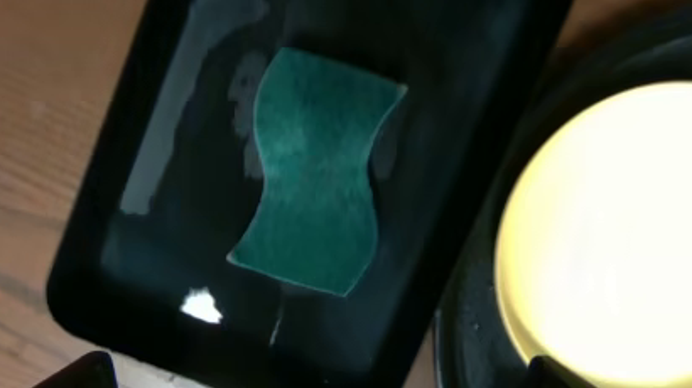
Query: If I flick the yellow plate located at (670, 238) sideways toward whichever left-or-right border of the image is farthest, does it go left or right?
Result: Left.
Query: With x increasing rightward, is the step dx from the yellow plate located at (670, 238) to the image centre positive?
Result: No.
